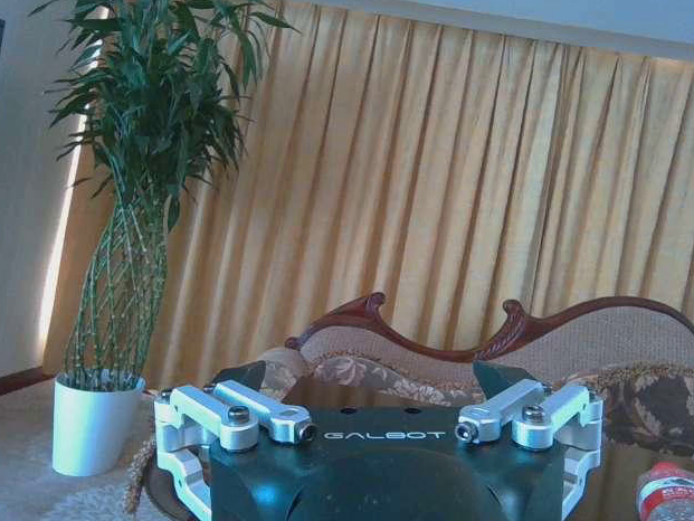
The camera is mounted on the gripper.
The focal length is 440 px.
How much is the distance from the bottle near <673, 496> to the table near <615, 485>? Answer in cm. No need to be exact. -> 13 cm
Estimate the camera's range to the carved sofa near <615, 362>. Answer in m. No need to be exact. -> 1.69 m
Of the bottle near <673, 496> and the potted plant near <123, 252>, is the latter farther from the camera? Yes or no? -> Yes
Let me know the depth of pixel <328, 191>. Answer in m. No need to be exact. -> 2.40 m
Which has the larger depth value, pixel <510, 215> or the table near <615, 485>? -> Pixel <510, 215>
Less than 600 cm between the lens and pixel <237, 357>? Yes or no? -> Yes
